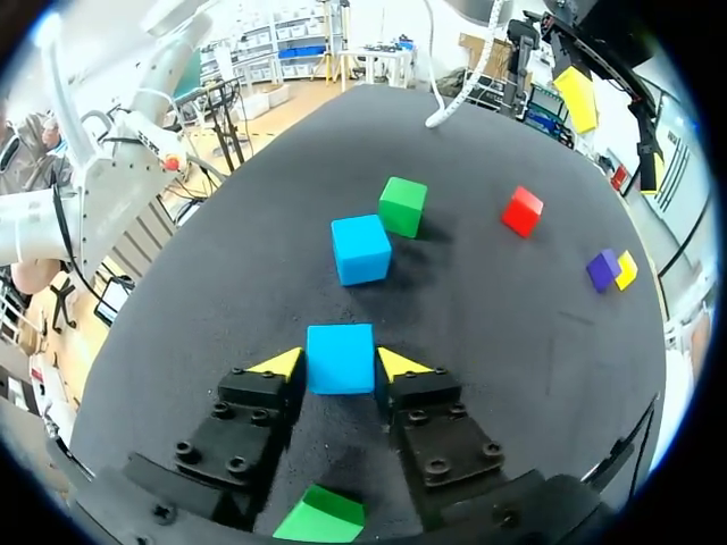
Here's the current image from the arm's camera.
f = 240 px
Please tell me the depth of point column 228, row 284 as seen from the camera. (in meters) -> 0.155m
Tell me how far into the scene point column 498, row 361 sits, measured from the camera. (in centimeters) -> 11.9cm
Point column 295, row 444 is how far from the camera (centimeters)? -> 9.8cm
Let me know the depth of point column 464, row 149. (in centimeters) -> 26.4cm
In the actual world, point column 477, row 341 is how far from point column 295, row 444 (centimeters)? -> 12.2cm
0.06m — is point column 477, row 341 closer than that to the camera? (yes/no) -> no
